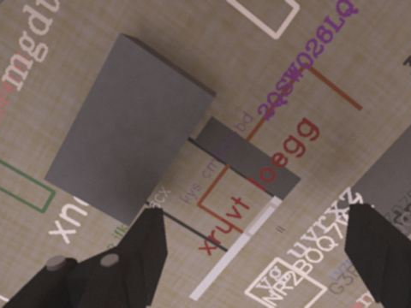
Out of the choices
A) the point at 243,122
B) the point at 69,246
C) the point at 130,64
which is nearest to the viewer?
the point at 130,64

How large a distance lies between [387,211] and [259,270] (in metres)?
0.077

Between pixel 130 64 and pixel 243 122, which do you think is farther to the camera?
pixel 243 122

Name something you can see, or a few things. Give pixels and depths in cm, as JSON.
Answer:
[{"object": "block", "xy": [128, 129], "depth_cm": 11.4}]

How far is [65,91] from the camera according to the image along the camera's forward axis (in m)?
0.132

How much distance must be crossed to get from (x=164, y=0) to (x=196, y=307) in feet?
0.544

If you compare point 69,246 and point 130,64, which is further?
point 69,246

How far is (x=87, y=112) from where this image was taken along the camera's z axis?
0.113 m

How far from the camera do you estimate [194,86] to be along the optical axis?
0.351 feet

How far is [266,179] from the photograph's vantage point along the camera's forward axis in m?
0.139

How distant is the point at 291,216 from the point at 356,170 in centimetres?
4.1

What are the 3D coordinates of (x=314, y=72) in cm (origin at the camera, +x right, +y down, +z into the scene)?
(5.0, -3.7, 12.1)

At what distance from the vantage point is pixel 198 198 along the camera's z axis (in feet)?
0.475

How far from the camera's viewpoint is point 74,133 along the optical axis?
0.116 m

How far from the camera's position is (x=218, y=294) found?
0.163m

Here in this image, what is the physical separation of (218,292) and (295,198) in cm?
7.4

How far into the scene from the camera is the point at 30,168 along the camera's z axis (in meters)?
0.146

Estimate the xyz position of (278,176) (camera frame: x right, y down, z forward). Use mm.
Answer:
(38, 11, 138)
